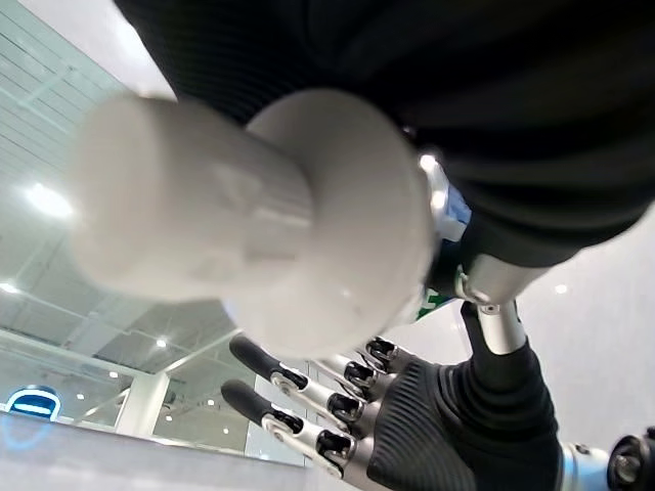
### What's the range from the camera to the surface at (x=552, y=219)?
Looks like 6.2cm.

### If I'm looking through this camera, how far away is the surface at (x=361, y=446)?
I'd estimate 17.9cm.

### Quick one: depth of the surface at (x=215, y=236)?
Approximately 4.8cm.

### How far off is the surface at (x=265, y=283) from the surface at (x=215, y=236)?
Roughly 1.6cm in a straight line.

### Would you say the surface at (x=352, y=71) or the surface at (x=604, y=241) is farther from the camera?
The surface at (x=604, y=241) is the farther one.

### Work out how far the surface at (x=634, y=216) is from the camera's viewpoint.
It's 6.4cm away.

